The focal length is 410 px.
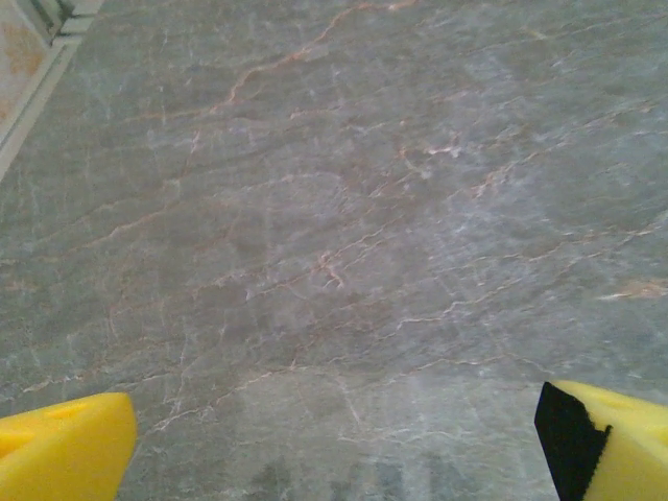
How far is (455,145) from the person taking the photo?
0.26 metres

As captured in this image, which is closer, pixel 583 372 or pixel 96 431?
pixel 96 431

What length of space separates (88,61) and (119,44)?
0.03m

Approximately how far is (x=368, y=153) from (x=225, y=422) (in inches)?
6.76

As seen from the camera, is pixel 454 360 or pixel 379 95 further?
pixel 379 95

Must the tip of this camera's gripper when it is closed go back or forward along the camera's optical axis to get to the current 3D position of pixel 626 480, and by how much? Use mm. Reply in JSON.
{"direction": "back", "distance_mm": 29}

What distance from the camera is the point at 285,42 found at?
32.5 centimetres

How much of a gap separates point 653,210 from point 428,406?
0.17 meters

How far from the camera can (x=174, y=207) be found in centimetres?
24.8

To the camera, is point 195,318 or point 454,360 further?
point 195,318

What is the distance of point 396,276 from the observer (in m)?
0.21

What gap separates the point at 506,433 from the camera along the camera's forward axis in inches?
6.77

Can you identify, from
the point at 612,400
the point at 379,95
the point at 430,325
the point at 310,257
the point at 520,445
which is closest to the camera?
the point at 612,400

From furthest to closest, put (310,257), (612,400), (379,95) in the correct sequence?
(379,95)
(310,257)
(612,400)

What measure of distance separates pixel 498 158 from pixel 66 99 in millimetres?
316

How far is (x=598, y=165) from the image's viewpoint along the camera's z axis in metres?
0.24

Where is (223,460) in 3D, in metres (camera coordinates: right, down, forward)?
(-0.045, 0.090, 0.176)

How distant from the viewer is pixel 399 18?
0.33 metres

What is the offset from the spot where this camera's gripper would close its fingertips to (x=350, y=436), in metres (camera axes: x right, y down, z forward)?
(0.008, 0.045, 0.083)

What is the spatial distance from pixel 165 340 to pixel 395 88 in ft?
0.72

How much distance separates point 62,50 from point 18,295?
0.25 metres

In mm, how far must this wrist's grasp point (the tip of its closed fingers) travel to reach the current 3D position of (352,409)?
96

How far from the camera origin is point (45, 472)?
0.226ft

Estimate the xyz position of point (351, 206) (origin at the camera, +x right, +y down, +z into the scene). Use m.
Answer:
(0.013, -0.026, 0.238)

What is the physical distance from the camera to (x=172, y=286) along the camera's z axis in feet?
0.72

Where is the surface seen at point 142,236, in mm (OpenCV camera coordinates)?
(-109, -9, 239)

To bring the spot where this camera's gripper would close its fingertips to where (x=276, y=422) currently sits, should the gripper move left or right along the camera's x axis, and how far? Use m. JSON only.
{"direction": "left", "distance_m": 0.025}
